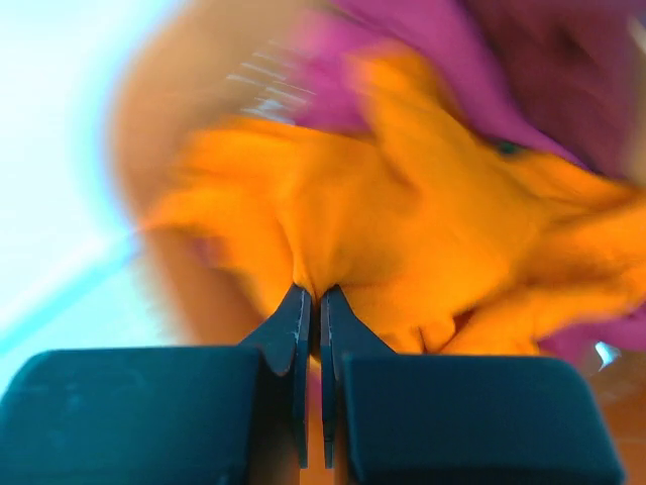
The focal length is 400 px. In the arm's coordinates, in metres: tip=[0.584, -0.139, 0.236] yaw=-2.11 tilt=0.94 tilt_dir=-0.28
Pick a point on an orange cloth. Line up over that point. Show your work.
Orange cloth: at (434, 227)
Spot straight below the gripper: (377, 274)
Gap right in the image ≈ 0.038 m
Gap up in the image ≈ 0.028 m
Image right, in the arm's axes = (cos(yaw), sin(yaw)) = (cos(-2.11), sin(-2.11)) = (-0.513, -0.858)
Image up, in the arm's axes = (-sin(yaw), cos(yaw)) = (0.858, -0.513)
Move = gap right × image right + gap up × image up = 0.038 × (-0.513, -0.858) + 0.028 × (0.858, -0.513) = (0.005, -0.047) m
New position = tip + move = (0.584, -0.139) + (0.005, -0.047) = (0.589, -0.186) m
Distance to move = √(0.005² + (-0.047)²) = 0.047 m
Lined up to begin with (within 0.02 m)? 0.047 ≥ 0.02, so no
